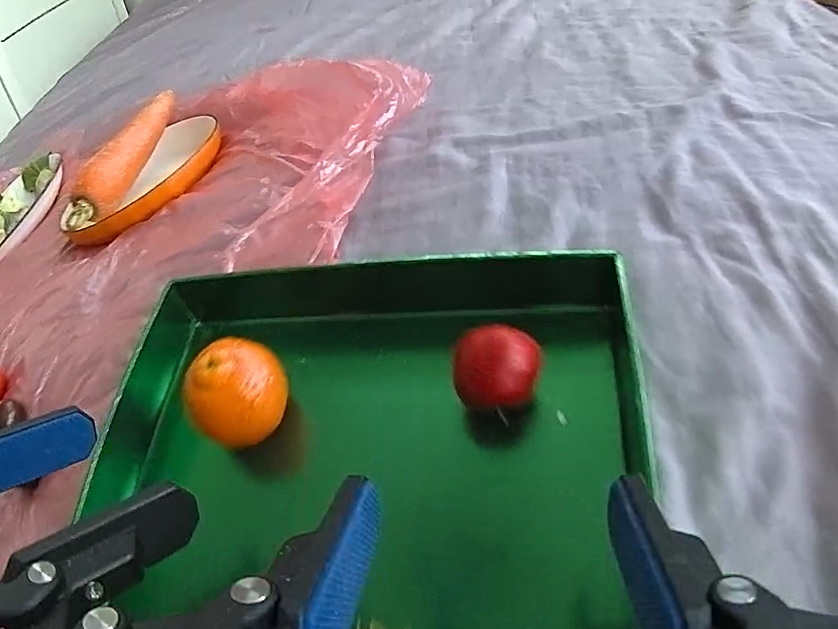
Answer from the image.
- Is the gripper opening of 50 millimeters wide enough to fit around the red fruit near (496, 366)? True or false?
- True
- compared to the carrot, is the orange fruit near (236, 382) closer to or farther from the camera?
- Closer
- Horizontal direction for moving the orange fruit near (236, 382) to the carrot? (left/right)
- Left
